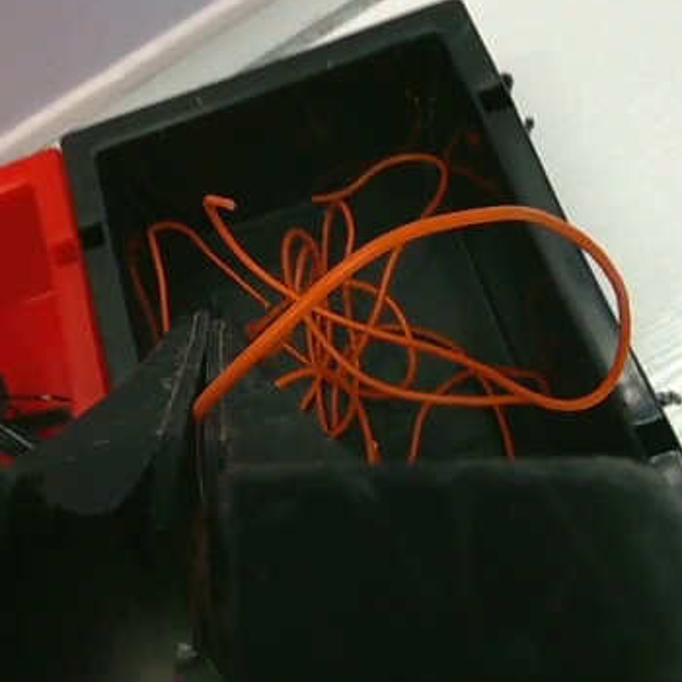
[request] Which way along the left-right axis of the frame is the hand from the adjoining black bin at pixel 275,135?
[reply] Left
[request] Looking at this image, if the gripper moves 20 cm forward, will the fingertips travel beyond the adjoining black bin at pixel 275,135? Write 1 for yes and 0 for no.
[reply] 1
